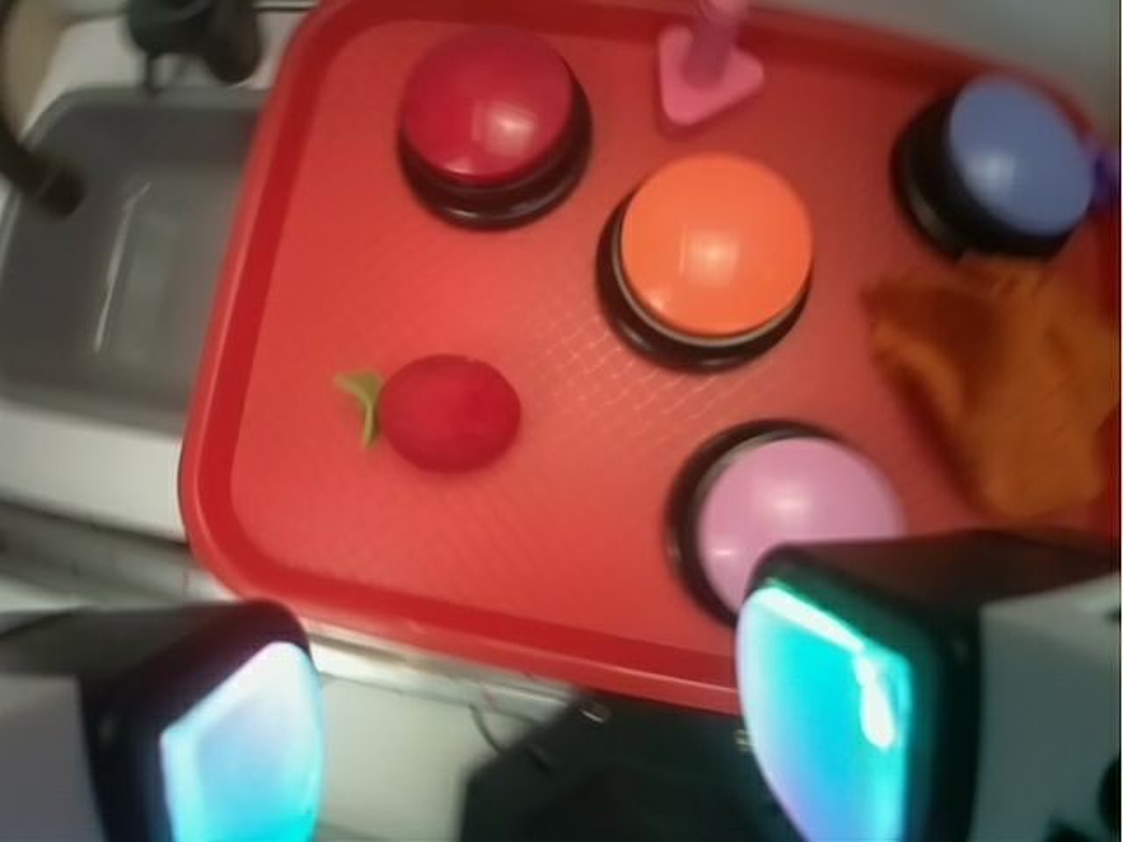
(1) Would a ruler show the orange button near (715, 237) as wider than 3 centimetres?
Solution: yes
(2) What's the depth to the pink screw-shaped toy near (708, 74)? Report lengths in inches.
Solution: 9
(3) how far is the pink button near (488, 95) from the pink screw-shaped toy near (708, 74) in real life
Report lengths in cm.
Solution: 9
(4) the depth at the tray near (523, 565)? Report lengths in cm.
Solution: 24
